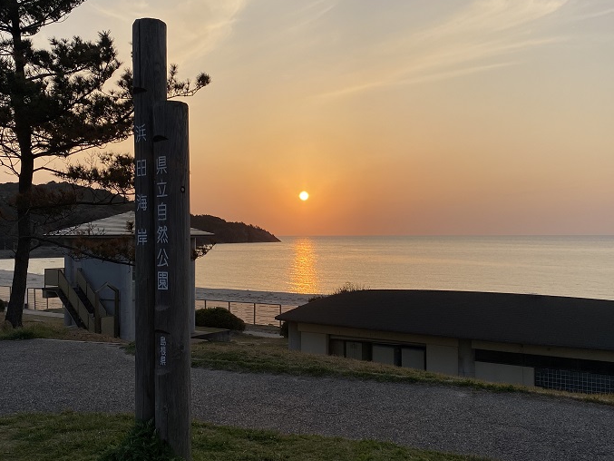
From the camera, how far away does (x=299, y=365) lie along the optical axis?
11.5 metres

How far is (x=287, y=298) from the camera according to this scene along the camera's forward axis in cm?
5604

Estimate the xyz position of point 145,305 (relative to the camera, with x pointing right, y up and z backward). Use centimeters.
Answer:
(-170, -79, -535)

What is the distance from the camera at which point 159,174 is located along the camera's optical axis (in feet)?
17.3

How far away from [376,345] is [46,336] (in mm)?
11102

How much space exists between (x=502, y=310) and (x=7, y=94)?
1815cm

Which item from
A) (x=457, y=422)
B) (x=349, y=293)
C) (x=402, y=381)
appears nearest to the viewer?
(x=457, y=422)

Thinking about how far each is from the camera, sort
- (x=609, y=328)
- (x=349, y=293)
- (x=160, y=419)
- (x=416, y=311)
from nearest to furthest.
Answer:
(x=160, y=419) < (x=609, y=328) < (x=416, y=311) < (x=349, y=293)

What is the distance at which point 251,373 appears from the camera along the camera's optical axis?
11.0 metres

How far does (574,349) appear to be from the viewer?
15.6 meters

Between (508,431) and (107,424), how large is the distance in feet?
18.7

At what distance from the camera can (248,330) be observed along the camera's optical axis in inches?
1215

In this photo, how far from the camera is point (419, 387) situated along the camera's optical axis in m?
10.2

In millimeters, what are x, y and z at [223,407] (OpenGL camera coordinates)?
(-1389, -2937, -8444)

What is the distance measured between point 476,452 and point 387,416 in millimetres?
1788

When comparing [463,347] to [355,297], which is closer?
[463,347]

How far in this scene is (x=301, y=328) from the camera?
2016 centimetres

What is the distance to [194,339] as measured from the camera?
2326 centimetres

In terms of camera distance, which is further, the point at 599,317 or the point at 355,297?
the point at 355,297

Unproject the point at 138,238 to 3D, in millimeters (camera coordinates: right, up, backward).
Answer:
(-1817, -83, -5455)

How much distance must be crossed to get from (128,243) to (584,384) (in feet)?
48.4

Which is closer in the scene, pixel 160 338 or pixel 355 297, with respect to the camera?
pixel 160 338

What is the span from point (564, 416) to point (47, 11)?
19.2 m
